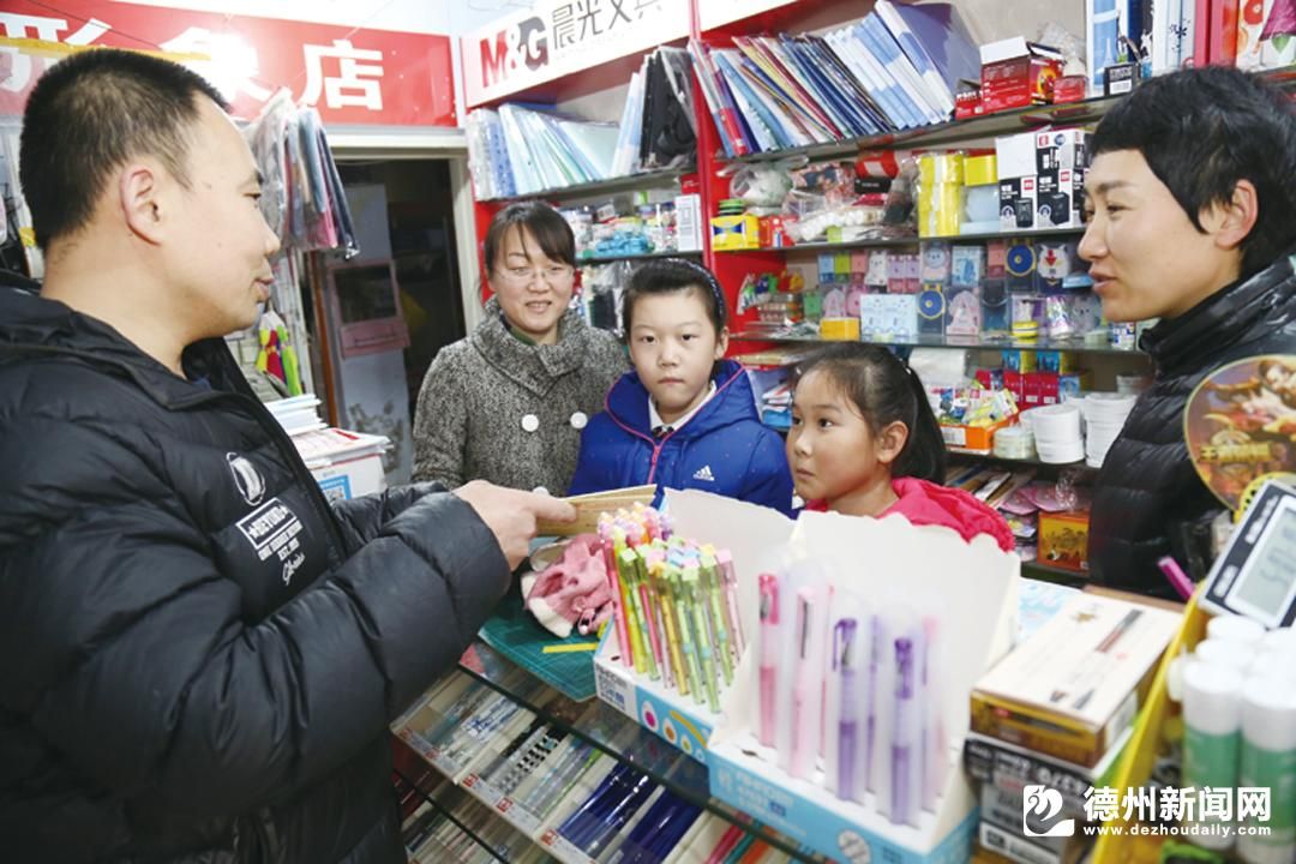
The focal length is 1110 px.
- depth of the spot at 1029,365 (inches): 93
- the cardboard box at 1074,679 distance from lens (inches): 29
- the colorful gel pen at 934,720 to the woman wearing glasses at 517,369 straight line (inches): 50
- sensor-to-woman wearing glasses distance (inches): 75
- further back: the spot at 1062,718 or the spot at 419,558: spot at 419,558
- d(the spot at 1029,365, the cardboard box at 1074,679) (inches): 69
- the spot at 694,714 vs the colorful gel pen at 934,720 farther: spot at 694,714
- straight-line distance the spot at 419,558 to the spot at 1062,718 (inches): 19
